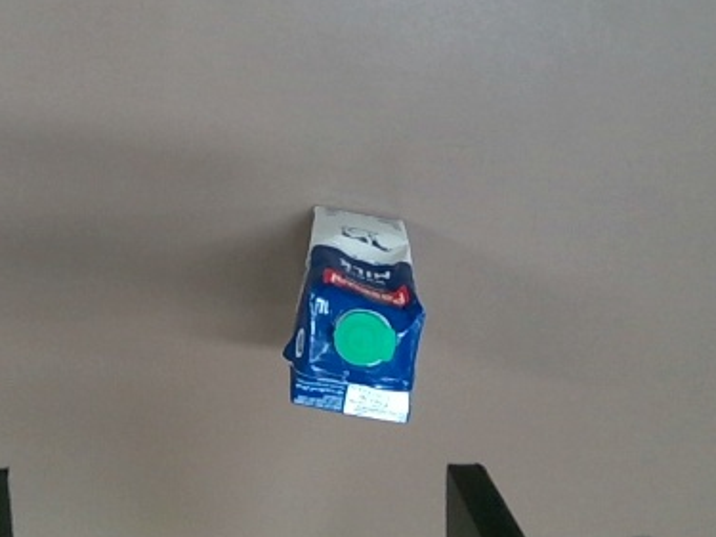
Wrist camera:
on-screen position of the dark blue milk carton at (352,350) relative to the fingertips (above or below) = above
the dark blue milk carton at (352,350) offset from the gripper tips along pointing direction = 26 centimeters
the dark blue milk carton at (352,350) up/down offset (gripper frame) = 5 centimeters down
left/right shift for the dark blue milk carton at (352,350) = 6 centimeters to the right
